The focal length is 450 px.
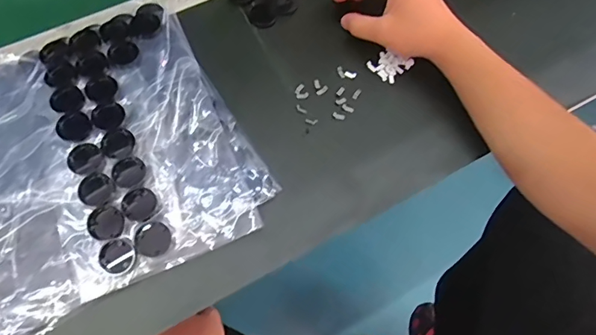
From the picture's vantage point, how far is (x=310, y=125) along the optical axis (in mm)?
462

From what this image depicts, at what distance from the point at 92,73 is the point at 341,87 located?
0.817 ft

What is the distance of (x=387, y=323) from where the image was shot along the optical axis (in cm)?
106.5

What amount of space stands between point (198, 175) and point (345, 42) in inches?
8.42

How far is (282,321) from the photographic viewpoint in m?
1.067

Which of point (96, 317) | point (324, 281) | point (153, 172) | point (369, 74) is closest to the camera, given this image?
point (96, 317)

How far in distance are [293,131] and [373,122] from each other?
0.082 metres

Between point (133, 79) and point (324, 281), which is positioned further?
point (324, 281)

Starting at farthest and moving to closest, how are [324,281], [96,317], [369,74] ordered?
[324,281]
[369,74]
[96,317]

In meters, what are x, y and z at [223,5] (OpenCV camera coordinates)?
(-0.085, -0.184, 0.516)

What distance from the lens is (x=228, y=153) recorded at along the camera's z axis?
0.433 meters

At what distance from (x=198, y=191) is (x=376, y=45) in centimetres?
23.8

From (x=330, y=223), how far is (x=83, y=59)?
0.956 feet

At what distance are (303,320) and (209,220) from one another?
2.408 ft

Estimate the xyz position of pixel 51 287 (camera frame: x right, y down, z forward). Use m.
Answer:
(-0.205, 0.099, 0.377)

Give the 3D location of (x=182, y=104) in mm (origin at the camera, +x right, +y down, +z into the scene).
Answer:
(-115, -62, 450)

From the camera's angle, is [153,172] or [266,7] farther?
[266,7]

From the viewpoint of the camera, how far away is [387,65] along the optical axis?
19.21 inches

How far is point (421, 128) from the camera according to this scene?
459 mm

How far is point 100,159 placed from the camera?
0.410 metres

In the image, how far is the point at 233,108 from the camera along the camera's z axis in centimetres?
46.9

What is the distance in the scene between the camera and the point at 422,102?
0.466 meters

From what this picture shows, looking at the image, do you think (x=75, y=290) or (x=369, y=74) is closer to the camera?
(x=75, y=290)
